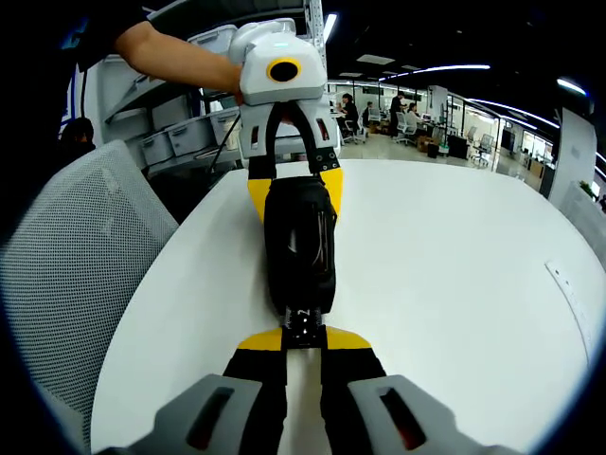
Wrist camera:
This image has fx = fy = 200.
From this vantage point, how far off is the small metal hook at pixel column 304, row 329? Use mm. Just the number. Answer: 108
Between the small metal hook at pixel column 304, row 329 and the surface at column 179, row 268, what's the distance? Use mm. Just the number. Answer: 172
Work out which of the case at pixel column 299, row 245 and the surface at column 388, row 271 is closer to the camera. Answer: case at pixel column 299, row 245
If I drew a straight line from the surface at column 347, row 103 to the case at pixel column 299, row 245, how long would it be? Use mm. Just the number. Answer: 4826
Relative to the camera, is the surface at column 329, row 165 farther off than the surface at column 179, row 268? Answer: no
